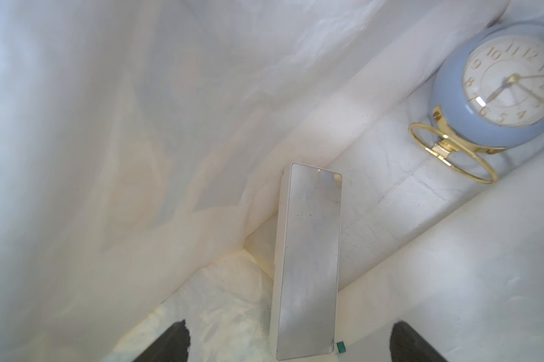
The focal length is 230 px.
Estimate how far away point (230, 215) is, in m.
0.21
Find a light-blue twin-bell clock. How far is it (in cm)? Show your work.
Pixel: (506, 84)
Opposite edges: (453, 52), (537, 135)
Size in pixels = sqrt((537 - 453)**2 + (135 - 52)**2) = 118 px
True size ~ 8.5 cm
Distance from the camera = focal length * true size / size in pixels = 230 * 8.5 / 118 = 16.6 cm
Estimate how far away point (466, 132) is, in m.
0.18
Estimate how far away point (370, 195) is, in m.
0.24
